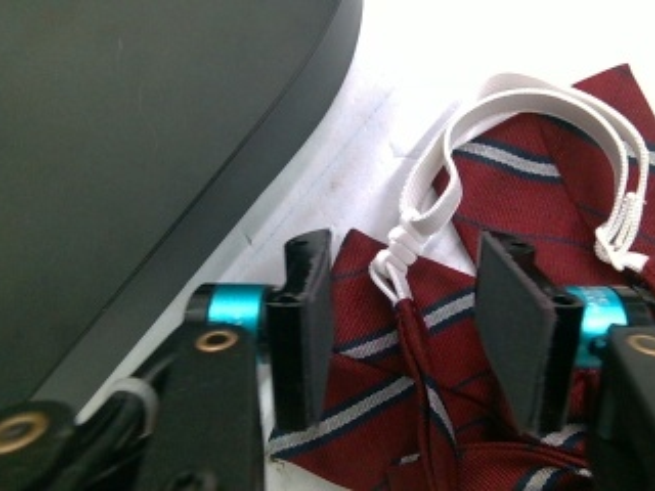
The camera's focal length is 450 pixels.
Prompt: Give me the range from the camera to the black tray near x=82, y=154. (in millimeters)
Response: 136 millimeters

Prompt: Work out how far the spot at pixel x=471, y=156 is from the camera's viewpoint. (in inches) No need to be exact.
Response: 5 inches

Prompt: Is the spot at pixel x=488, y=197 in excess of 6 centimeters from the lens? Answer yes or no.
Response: yes

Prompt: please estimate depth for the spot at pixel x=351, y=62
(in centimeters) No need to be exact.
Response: 13 centimeters

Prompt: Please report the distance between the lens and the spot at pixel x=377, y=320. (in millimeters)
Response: 114 millimeters

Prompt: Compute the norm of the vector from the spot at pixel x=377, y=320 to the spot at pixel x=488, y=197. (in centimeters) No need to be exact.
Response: 4 centimeters

